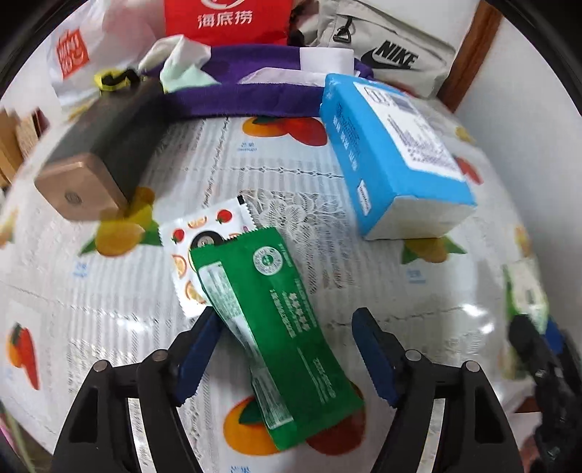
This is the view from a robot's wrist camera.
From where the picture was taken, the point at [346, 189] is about 0.172 m away.
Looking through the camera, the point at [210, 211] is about 0.146 m away.
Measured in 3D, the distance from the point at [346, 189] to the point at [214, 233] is 0.108 m.
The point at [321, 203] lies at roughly 0.162 m from the camera.
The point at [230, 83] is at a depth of 0.164 m.
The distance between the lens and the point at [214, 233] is 0.137 m.
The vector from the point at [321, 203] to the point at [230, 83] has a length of 0.149 m.
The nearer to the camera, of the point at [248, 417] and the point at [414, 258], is the point at [248, 417].
